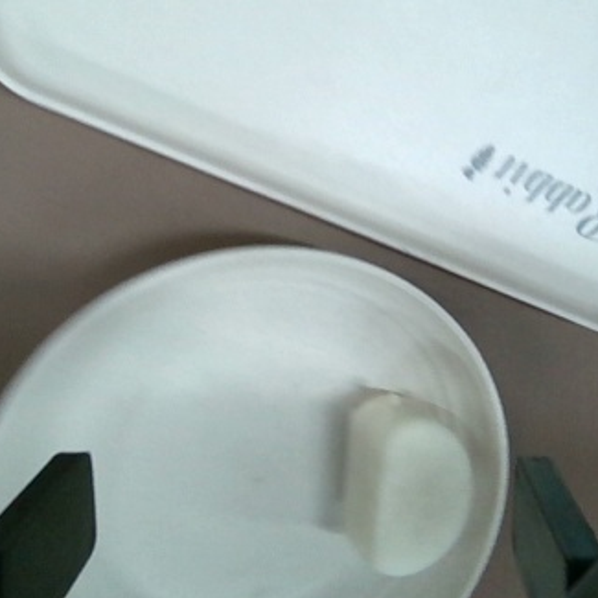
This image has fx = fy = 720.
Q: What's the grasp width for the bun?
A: 1.9 inches
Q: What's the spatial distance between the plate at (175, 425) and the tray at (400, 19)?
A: 6.8 inches
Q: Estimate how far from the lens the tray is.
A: 10.4 inches
